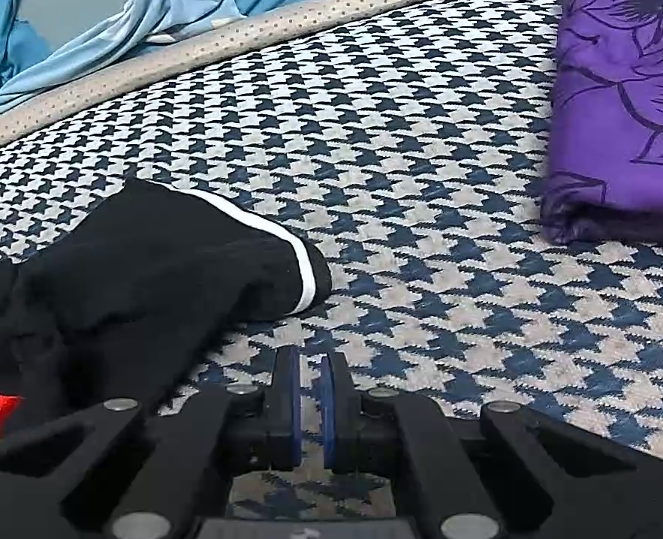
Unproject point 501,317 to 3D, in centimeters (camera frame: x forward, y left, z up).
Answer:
(22.8, -7.2, -2.1)

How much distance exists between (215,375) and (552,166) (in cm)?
17.7

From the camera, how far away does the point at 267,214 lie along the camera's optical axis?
0.31 m

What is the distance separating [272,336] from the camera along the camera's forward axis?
0.823 ft

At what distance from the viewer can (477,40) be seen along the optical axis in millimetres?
384

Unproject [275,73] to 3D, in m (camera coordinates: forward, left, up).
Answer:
(0.410, 0.043, 0.150)

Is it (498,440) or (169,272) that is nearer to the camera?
(498,440)

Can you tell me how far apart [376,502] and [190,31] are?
1.409 ft

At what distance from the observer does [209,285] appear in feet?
0.77

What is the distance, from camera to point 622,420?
0.592 feet

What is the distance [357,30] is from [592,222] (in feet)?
0.95

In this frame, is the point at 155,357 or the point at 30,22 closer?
the point at 155,357

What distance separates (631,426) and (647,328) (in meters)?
0.04

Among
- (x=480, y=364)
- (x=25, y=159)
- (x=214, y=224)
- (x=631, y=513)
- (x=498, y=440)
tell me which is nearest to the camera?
(x=631, y=513)

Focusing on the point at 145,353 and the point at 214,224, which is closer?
the point at 145,353

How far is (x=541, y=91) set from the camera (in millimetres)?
325

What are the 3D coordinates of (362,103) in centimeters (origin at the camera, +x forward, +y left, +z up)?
(35.7, -2.1, 10.8)

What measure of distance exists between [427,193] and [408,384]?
0.12m

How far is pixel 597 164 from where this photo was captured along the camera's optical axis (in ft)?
0.71

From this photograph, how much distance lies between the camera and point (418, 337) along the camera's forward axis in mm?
232

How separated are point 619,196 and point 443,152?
0.12m

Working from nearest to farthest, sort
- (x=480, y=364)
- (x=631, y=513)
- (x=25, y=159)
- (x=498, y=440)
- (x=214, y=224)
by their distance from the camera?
(x=631, y=513), (x=498, y=440), (x=480, y=364), (x=214, y=224), (x=25, y=159)

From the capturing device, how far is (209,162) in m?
0.35
